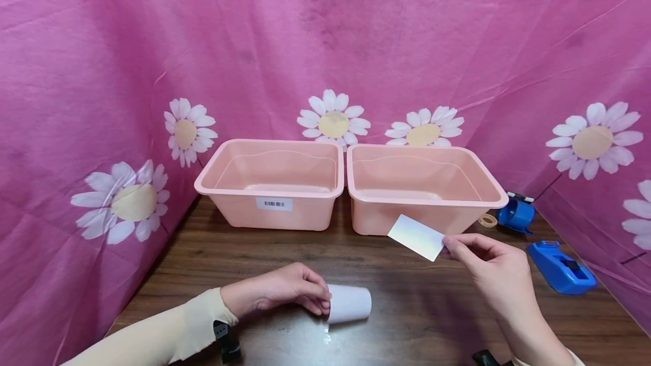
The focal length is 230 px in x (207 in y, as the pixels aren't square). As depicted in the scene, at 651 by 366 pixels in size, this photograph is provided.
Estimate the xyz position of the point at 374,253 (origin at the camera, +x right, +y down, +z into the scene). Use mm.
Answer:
(131, 187, 564)

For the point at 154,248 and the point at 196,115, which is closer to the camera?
the point at 154,248

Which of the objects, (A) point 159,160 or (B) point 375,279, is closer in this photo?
(A) point 159,160

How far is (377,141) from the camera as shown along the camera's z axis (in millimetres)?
618

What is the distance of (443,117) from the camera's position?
0.543 m

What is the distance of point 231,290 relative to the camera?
0.369m

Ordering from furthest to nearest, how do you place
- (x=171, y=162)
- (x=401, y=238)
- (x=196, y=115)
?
(x=196, y=115), (x=171, y=162), (x=401, y=238)

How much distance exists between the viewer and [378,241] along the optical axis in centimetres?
58.8

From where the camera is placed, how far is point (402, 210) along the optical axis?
495mm

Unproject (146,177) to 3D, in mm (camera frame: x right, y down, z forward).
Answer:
(-310, -12, 417)

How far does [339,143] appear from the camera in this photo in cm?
63.1

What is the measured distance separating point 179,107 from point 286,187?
36.0 centimetres

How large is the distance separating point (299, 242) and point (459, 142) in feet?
1.637

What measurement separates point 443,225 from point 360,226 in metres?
0.182

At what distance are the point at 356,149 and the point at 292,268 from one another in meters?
0.376

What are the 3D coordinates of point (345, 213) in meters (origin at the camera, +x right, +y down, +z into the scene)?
(0.072, 0.094, 0.663)

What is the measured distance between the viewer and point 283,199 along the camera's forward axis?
51.1cm

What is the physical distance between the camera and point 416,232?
1.243 feet

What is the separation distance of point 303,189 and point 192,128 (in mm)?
356

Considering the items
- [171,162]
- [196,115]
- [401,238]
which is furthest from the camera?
[196,115]

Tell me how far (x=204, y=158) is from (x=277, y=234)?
318 millimetres

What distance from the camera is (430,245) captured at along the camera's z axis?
1.210 feet

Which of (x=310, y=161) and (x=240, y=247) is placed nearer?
(x=240, y=247)
